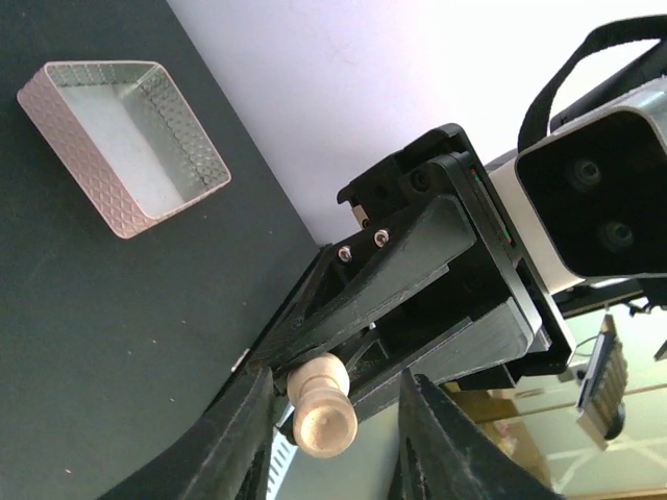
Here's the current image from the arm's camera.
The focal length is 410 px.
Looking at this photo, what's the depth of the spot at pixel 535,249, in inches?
roughly 6.1 in
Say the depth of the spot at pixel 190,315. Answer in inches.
roughly 18.4 in
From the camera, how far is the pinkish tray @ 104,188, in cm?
roughly 40.2 cm
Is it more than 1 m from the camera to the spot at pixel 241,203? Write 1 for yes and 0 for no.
0
